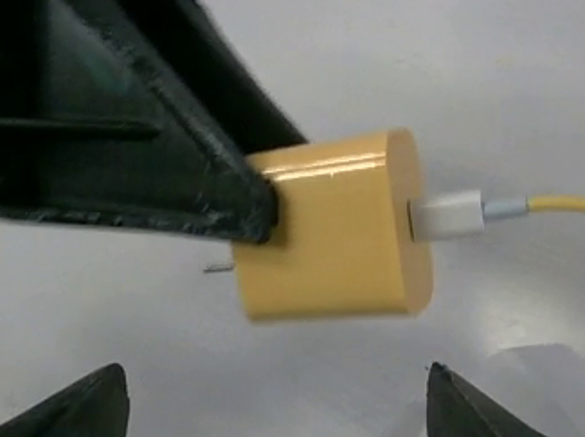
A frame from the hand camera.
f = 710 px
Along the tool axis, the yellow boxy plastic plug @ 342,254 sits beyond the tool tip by 1 in.
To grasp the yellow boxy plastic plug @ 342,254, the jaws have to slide right.
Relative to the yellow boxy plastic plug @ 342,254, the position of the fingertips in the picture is lower.
